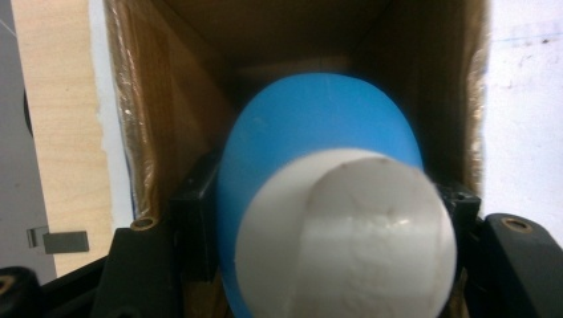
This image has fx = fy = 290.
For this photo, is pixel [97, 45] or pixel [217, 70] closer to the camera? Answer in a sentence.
Of the two, pixel [97, 45] and pixel [217, 70], the one nearest the camera is pixel [217, 70].
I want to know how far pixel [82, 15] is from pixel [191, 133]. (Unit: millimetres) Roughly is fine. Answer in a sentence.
Between pixel [82, 15] and pixel [191, 133], the distance is 247 mm.
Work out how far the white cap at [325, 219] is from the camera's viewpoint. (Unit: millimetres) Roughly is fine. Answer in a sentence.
The white cap at [325, 219] is at a depth of 58 mm.
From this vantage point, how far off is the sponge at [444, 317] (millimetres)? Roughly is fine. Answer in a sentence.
I can't tell, because I don't see any sponge.
